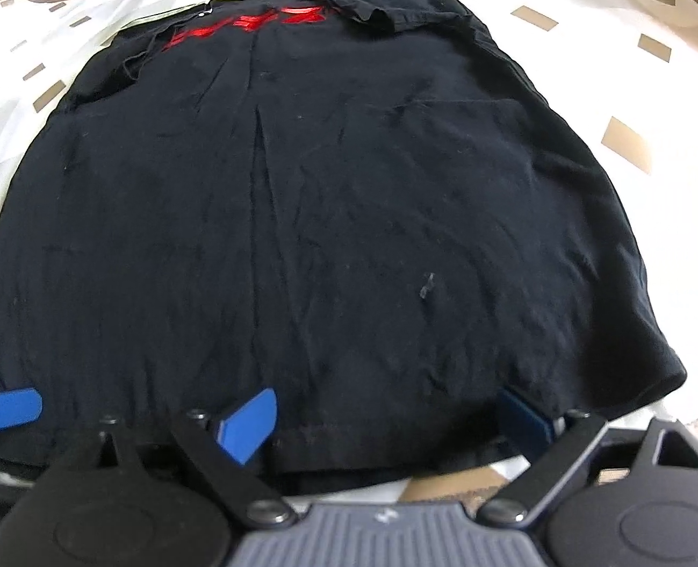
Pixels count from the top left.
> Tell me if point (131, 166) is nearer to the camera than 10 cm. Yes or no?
No
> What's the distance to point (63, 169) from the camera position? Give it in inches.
Around 9.4 in
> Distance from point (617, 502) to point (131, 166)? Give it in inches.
Around 11.2 in
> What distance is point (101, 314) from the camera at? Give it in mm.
Around 183 mm
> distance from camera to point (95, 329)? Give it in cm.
Around 18.0 cm
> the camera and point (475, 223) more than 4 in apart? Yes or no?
Yes
